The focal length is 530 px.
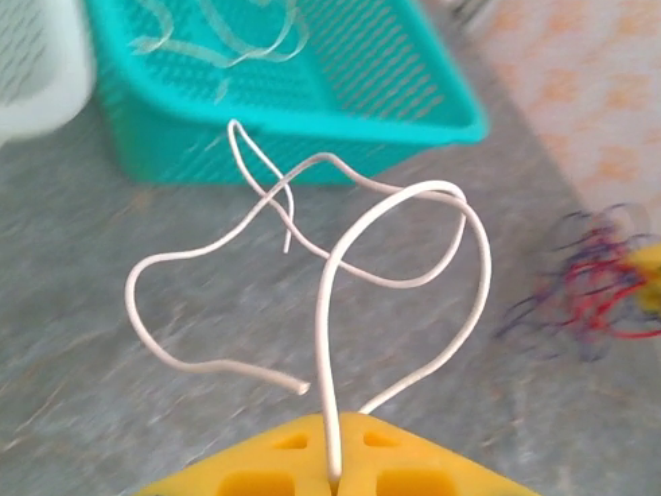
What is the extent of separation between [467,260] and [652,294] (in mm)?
142

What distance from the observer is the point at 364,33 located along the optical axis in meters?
0.439

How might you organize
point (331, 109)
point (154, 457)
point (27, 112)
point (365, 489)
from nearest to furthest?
point (365, 489) → point (27, 112) → point (154, 457) → point (331, 109)

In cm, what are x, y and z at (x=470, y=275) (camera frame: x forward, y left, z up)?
(45.5, -12.0, -2.4)

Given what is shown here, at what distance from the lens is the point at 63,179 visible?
11.52 inches

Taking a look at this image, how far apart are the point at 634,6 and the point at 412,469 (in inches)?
31.23

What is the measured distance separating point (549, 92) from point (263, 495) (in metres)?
0.816

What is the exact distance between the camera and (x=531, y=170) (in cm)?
63.3

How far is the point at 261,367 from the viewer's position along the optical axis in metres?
0.300

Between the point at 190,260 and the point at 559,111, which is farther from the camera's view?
the point at 559,111

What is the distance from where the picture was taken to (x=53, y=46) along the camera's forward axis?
0.675 ft

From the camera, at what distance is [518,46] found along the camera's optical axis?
31.43 inches

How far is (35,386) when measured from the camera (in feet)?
0.768

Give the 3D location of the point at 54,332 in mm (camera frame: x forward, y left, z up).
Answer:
(250, 131, -40)

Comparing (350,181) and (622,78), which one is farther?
(622,78)

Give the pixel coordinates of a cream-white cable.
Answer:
(326, 364)

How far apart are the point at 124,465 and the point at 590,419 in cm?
37.7

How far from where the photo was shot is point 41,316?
25.0cm
